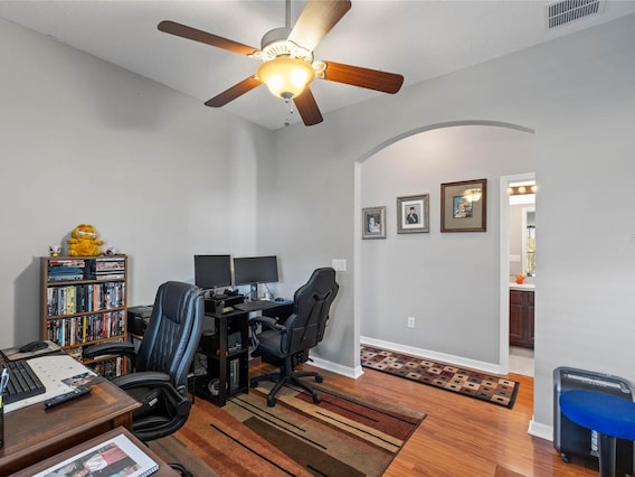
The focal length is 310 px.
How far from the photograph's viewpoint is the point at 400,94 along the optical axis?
3079mm

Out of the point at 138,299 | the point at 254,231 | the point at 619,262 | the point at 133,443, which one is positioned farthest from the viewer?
the point at 254,231

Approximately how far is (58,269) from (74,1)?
5.94 feet

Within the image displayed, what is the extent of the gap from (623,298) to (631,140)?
1.03 meters

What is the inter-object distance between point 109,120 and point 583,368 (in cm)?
417

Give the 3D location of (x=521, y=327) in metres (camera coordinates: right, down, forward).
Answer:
(2.68, 1.17, 4.17)

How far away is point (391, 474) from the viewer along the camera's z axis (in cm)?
191

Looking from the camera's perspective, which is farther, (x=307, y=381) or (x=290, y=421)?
(x=307, y=381)

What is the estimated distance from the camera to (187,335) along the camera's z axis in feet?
5.30

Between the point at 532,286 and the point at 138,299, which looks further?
the point at 532,286

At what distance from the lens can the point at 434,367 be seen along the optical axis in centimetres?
357

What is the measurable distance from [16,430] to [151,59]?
2746 mm

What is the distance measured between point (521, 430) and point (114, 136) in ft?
13.4

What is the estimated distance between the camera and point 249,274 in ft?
11.7

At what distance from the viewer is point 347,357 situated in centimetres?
340

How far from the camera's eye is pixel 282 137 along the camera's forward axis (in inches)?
163

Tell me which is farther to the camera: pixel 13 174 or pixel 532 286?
pixel 532 286

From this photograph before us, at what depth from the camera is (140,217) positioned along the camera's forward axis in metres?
2.90

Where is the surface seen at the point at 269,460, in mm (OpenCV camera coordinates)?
(-304, 1413, 1993)

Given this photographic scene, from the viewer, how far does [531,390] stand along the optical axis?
3018 millimetres

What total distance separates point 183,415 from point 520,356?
13.2 feet

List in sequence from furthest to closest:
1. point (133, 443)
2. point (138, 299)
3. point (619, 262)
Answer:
point (138, 299)
point (619, 262)
point (133, 443)

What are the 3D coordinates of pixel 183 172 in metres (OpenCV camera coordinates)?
(-1.40, -0.68, 3.26)
